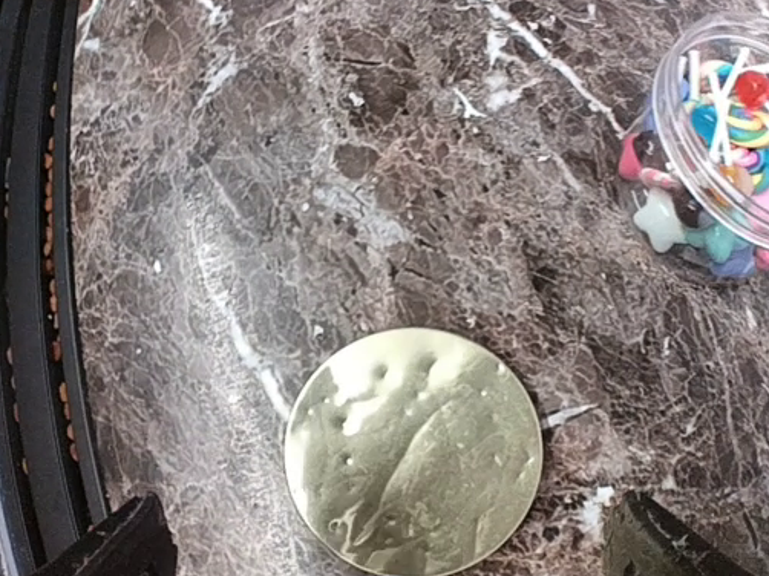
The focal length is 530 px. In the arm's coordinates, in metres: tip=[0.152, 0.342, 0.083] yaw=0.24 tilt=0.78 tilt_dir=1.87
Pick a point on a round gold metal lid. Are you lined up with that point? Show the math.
Round gold metal lid: at (412, 434)
Going straight down, the gripper lands at: (403, 493)
Offset right in the picture ~ 0.004 m
Offset up in the picture ~ 0.020 m
Picture right, in the arm's axes = (cos(yaw), sin(yaw)) = (cos(0.24), sin(0.24)) = (0.971, 0.238)
Picture up, in the arm's axes = (-sin(yaw), cos(yaw)) = (-0.238, 0.971)
Move = offset right * picture right + offset up * picture up = 0.004 * (0.971, 0.238) + 0.020 * (-0.238, 0.971) = (-0.001, 0.020) m
Goal = tip + move = (0.152, 0.342) + (-0.001, 0.020) = (0.151, 0.362) m
Length of the move = sqrt((-0.001)**2 + 0.020**2) = 0.02002 m
Lined up (within 0.02 m)? 0.02002 >= 0.02, so no
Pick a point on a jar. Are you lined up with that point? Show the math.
Jar: at (746, 161)
Going straight down, the gripper lands at: (403, 493)
Offset right in the picture ~ 0.121 m
Offset up in the picture ~ 0.098 m
Picture right, in the arm's axes = (cos(yaw), sin(yaw)) = (cos(0.24), sin(0.24)) = (0.971, 0.238)
Picture up, in the arm's axes = (-sin(yaw), cos(yaw)) = (-0.238, 0.971)
Move = offset right * picture right + offset up * picture up = 0.121 * (0.971, 0.238) + 0.098 * (-0.238, 0.971) = (0.094, 0.124) m
Goal = tip + move = (0.152, 0.342) + (0.094, 0.124) = (0.246, 0.466) m
Length of the move = sqrt(0.094**2 + 0.124**2) = 0.156 m
Lined up (within 0.02 m)? 0.156 >= 0.02, so no
